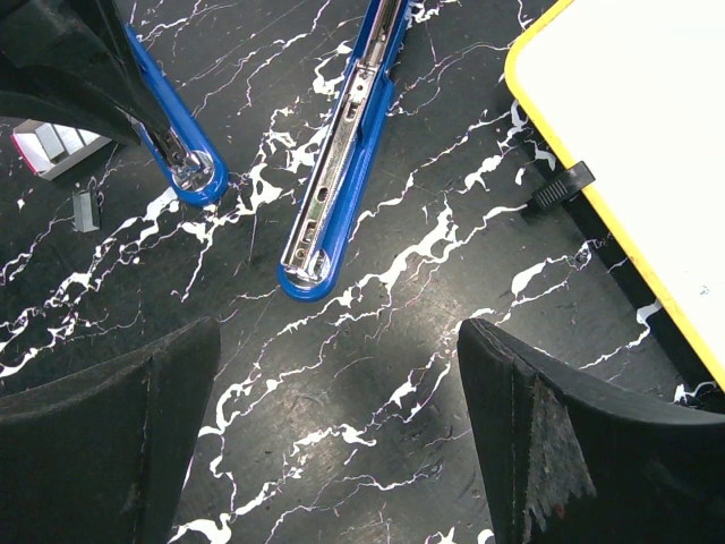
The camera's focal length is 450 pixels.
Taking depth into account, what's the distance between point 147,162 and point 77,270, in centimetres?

8.6 centimetres

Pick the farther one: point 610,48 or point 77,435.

Point 610,48

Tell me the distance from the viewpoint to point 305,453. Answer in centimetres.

26.4 centimetres

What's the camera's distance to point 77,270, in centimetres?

29.5 centimetres

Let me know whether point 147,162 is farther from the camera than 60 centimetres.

Nope

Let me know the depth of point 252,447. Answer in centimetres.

26.7 centimetres

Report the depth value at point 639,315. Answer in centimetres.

25.8 centimetres

